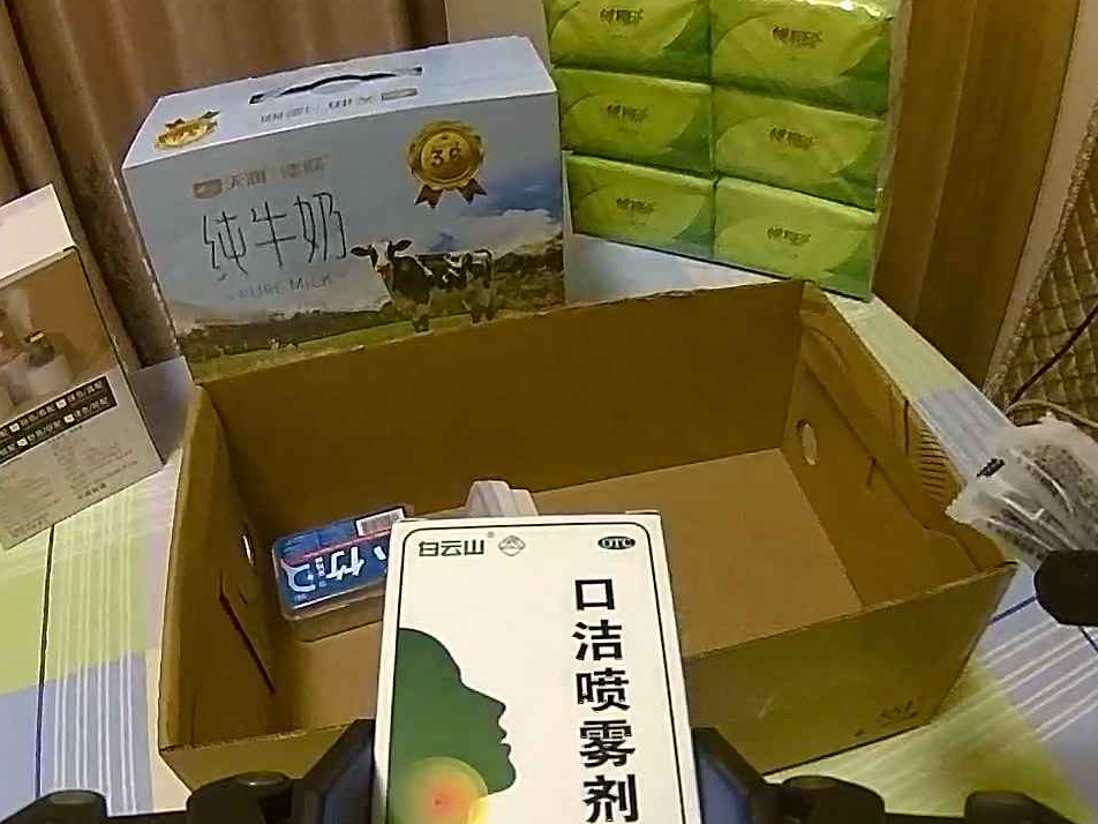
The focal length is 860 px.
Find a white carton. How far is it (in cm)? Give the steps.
Location: (539, 823)
Endpoints: (376, 764), (691, 755)
Size in pixels = sqrt((691 - 376)^2 + (764 - 755)^2) = 315 px
Actual size: about 5.0 cm
Distance = focal length * actual size / size in pixels = 860 * 5.0 / 315 = 13.7 cm
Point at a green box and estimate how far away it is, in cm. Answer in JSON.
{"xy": [629, 203], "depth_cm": 66.7}
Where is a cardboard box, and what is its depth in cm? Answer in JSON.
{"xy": [321, 203], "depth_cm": 49.0}
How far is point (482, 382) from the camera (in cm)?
44.5
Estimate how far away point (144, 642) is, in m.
0.459
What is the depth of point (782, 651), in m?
0.300
